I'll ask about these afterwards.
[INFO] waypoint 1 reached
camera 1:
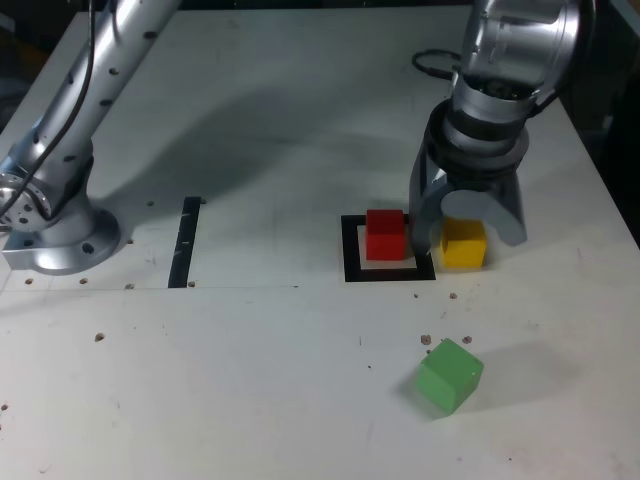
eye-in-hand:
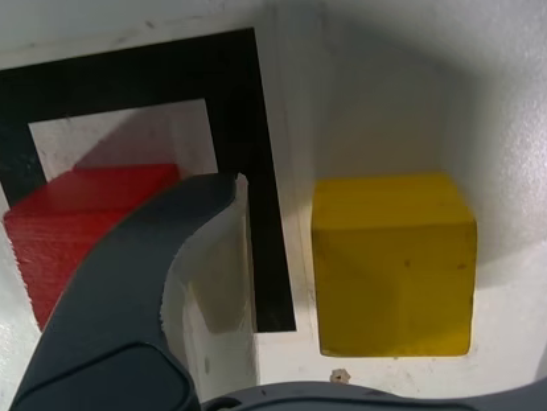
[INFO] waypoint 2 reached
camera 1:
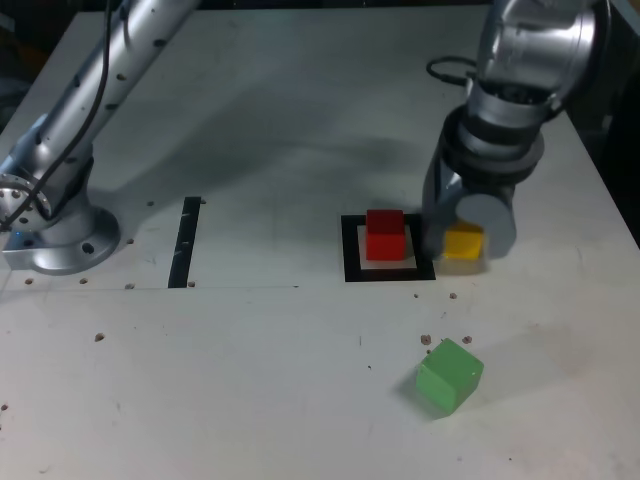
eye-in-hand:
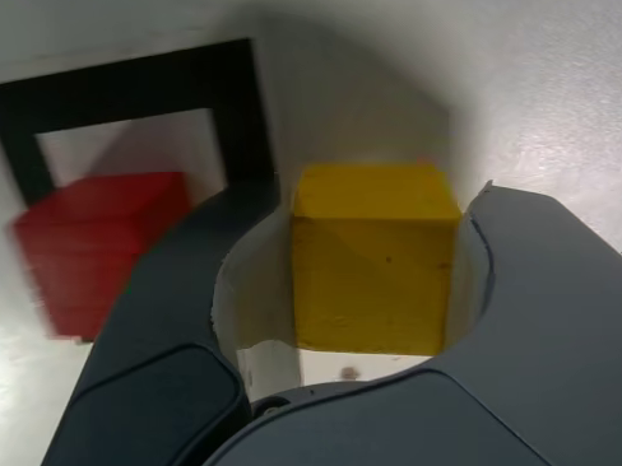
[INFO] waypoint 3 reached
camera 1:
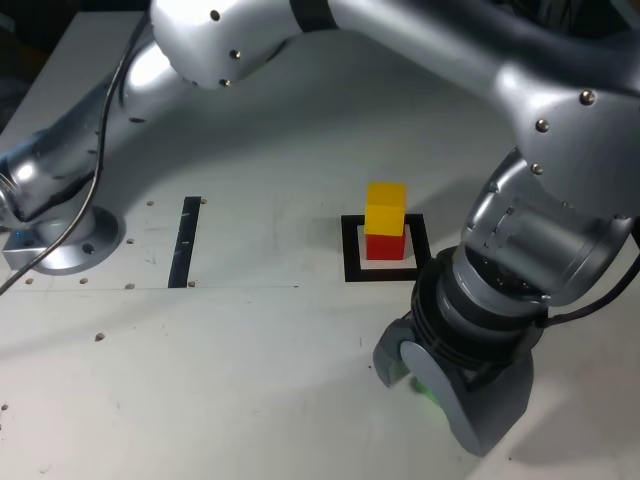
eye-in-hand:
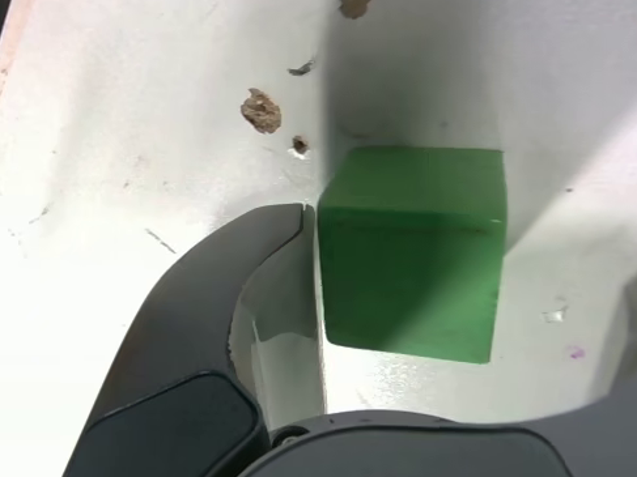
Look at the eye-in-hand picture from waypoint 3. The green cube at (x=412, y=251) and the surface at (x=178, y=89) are 8.7 cm apart.
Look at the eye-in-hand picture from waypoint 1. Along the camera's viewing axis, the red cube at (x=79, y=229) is 13.7 cm out.
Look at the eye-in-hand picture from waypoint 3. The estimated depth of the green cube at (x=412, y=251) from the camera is 10.5 cm.
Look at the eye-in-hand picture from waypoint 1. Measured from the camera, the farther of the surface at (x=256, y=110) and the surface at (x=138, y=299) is the surface at (x=256, y=110).
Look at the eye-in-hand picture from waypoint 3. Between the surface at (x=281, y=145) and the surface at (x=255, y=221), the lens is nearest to the surface at (x=255, y=221).
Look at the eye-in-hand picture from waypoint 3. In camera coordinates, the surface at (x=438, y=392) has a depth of 17.7 cm.
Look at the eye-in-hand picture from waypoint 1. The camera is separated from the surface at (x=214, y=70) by 15.6 cm.
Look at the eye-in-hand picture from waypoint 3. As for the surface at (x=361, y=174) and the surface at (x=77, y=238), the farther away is the surface at (x=77, y=238).
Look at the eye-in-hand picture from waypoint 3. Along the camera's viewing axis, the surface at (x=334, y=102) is 13.8 cm out.
